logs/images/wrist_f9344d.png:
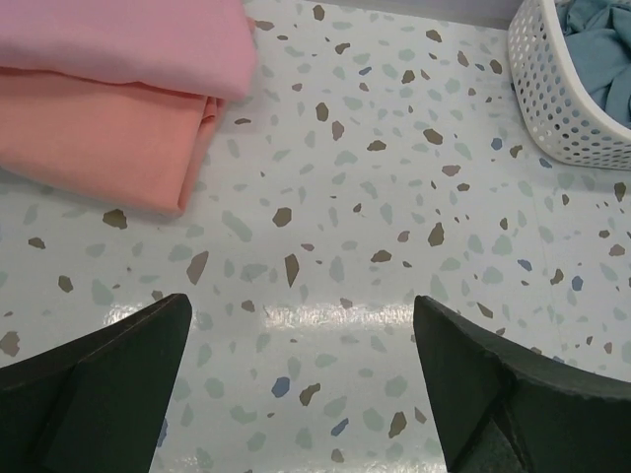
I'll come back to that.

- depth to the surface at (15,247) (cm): 27.7
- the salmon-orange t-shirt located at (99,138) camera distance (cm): 26.3
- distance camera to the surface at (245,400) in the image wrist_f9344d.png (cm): 28.0
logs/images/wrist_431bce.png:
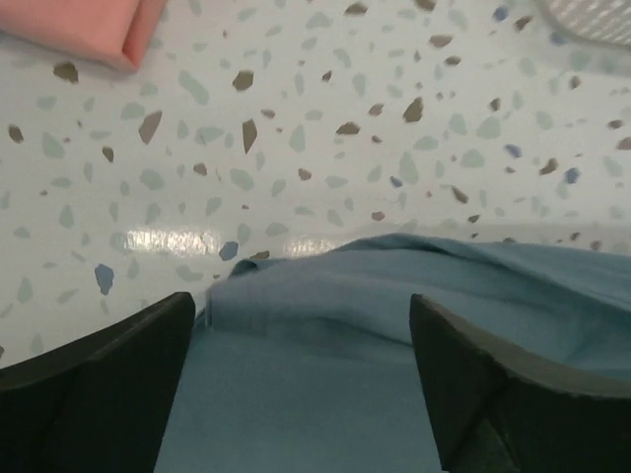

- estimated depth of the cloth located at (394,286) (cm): 26.8
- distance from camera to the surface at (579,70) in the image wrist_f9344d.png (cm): 41.2
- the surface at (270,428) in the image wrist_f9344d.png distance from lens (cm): 27.8
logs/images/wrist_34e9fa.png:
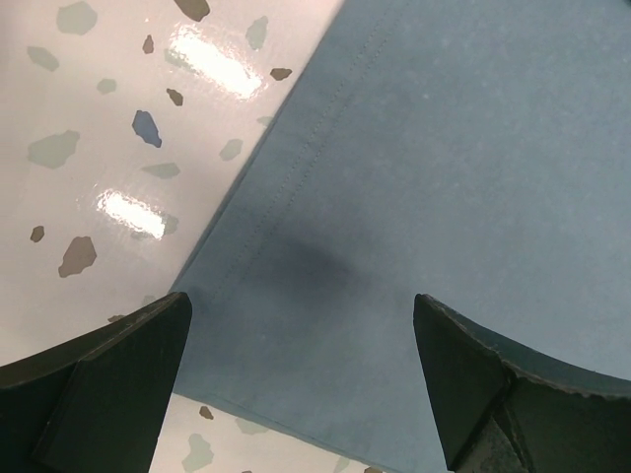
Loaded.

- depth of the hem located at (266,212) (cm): 17.3
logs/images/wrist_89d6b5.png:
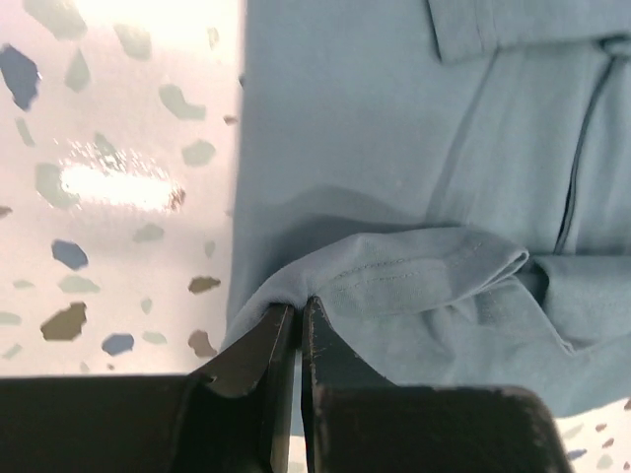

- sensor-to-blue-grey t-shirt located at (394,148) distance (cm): 17.8
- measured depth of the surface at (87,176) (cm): 16.0
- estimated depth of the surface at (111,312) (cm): 18.4
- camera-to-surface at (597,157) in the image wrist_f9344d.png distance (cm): 36.7
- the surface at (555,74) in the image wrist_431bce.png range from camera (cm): 33.8
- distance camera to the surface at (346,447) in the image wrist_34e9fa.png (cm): 20.3
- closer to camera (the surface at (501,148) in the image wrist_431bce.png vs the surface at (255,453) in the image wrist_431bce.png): surface at (255,453) in the image wrist_431bce.png
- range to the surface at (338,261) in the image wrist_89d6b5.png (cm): 15.9
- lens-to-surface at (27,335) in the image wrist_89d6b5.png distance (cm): 18.0
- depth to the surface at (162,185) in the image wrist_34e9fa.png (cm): 16.4
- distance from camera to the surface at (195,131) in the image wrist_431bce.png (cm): 29.2
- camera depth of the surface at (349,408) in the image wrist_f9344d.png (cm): 29.2
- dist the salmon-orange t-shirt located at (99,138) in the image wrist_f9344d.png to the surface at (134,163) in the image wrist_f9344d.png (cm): 2.8
